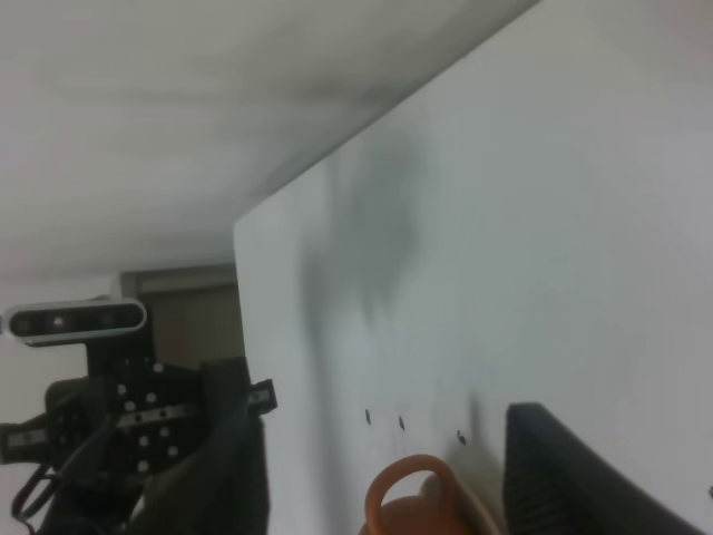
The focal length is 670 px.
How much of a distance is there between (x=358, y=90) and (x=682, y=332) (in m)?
0.30

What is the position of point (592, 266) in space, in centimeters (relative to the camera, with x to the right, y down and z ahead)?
(12.1, -0.3, 34.2)

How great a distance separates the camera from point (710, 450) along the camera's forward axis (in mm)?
275

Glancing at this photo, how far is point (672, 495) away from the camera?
0.961ft

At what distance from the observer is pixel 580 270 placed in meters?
0.35

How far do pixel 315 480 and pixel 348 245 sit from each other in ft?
0.91

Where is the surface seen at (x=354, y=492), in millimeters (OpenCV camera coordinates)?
(1, 209, 640)

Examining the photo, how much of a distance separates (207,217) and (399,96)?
38.3cm

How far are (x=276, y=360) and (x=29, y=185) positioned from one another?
40.5cm

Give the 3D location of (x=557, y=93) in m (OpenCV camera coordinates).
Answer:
(0.112, -0.098, 0.372)

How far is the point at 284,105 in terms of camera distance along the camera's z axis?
20.03 inches

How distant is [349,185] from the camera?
657 mm

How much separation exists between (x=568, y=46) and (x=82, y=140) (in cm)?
36.6

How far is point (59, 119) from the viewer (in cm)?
48.4

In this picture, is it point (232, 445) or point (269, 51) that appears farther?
point (269, 51)

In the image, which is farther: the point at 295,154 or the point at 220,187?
the point at 220,187

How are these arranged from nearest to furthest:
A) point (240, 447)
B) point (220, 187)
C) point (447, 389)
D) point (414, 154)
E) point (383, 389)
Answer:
point (240, 447), point (447, 389), point (414, 154), point (383, 389), point (220, 187)

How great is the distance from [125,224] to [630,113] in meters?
0.63

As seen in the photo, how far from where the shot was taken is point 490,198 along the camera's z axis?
17.03 inches

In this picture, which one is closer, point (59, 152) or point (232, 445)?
point (232, 445)

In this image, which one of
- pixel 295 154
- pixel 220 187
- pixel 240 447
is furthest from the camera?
pixel 220 187

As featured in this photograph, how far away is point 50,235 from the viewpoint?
81.1 centimetres

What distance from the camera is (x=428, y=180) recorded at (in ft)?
1.68
